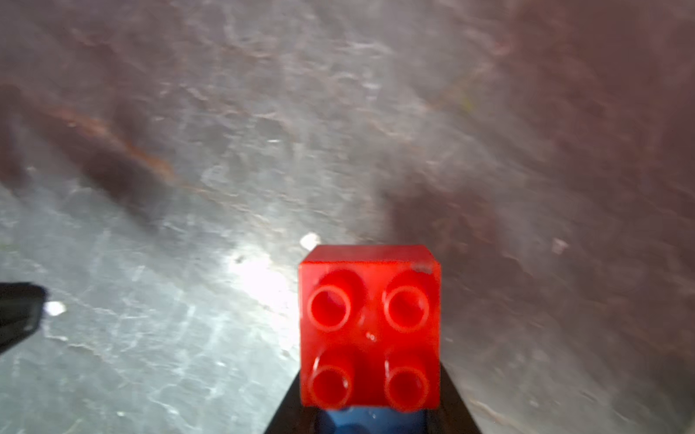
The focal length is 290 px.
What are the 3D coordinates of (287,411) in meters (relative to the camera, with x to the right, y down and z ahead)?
(-0.014, 0.043, 0.073)

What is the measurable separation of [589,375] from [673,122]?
104 mm

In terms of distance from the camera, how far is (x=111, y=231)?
0.429ft

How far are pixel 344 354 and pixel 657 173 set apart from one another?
0.142 meters

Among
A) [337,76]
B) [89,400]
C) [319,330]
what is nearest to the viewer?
[319,330]

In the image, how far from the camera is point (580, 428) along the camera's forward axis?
12.7 cm

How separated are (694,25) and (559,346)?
0.130 meters

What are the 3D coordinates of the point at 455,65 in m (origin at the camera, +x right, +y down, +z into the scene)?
(0.043, -0.056, 0.112)

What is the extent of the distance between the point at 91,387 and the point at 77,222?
0.070 meters

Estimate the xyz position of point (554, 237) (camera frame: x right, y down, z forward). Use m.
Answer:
(0.086, 0.008, 0.118)

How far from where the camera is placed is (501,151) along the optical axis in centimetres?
11.5

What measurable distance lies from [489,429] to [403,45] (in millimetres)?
158

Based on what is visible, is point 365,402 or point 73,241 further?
point 73,241

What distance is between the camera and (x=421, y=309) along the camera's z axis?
2.49 inches

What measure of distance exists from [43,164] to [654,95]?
0.818 feet

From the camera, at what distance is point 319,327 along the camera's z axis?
0.064m

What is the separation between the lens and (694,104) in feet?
0.351

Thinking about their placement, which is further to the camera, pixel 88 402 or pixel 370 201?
pixel 88 402

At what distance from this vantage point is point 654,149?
0.110 m

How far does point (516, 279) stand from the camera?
12.1 cm

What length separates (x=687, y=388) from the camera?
0.122m

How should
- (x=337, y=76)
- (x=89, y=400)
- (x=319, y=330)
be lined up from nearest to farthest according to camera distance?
(x=319, y=330), (x=337, y=76), (x=89, y=400)

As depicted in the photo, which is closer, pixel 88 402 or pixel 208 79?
pixel 208 79
